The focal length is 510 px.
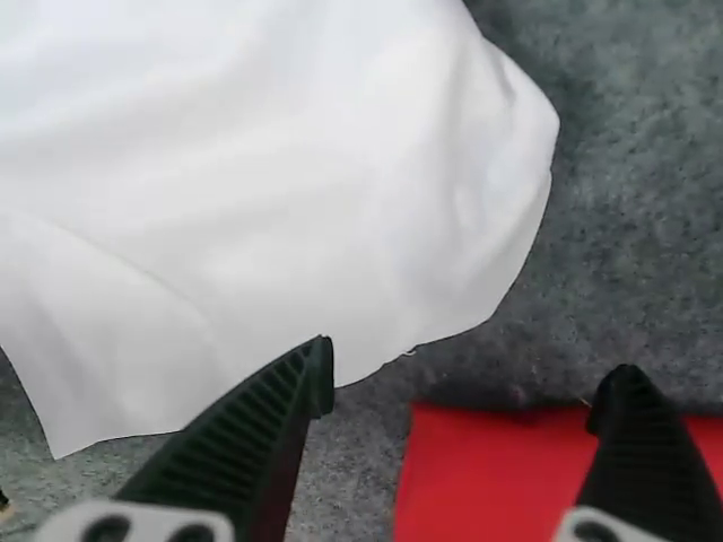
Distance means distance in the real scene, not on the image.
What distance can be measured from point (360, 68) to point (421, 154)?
3.2cm

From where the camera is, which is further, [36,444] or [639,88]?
[36,444]

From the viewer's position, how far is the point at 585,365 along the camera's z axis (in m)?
0.199

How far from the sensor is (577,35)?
149 millimetres

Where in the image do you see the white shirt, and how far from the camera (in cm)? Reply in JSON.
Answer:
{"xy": [260, 182], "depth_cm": 16.8}

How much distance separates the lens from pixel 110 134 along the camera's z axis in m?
0.162

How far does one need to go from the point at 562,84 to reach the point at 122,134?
0.136m

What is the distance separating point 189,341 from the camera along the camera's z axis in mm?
196

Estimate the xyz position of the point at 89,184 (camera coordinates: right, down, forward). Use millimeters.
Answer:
(-87, -27, 170)

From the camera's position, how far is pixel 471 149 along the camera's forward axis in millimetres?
163

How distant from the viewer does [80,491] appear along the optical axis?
0.244 metres

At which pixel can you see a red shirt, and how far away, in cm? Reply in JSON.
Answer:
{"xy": [497, 473], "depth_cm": 18.8}

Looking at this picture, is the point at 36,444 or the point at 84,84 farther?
the point at 36,444

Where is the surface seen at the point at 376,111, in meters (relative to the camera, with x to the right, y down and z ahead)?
(0.007, -0.048, 0.158)

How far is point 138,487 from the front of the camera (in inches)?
3.17

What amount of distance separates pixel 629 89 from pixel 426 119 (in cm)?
6.1

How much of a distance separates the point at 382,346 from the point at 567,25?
0.121 metres

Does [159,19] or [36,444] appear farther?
[36,444]

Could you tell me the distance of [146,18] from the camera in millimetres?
148
